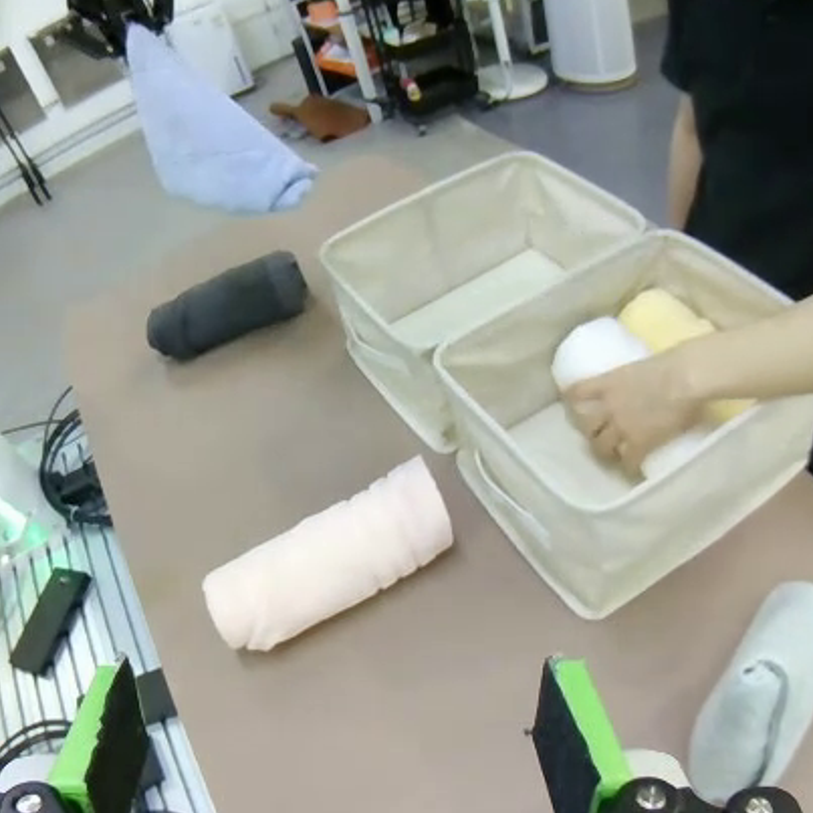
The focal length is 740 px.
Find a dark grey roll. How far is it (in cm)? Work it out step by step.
Position in the image: (257, 295)
Endpoints: (148, 339), (301, 277)
Span in pixels = √((301 - 148)² + (339 - 277)²) = 165 px
True span ≈ 20.5 cm
Depth = focal length × true span / span in pixels = 740 × 20.5 / 165 = 91.9 cm
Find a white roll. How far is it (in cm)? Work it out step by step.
Position in the image: (352, 551)
Endpoints: (216, 626), (441, 499)
Span in pixels = √((441 - 216)² + (626 - 499)²) = 258 px
True span ≈ 21.0 cm
Depth = focal length × true span / span in pixels = 740 × 21.0 / 258 = 60.2 cm
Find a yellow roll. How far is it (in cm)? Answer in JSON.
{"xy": [652, 315], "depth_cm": 63.2}
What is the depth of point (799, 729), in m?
0.41
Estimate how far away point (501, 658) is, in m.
0.56
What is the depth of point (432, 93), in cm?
284.2
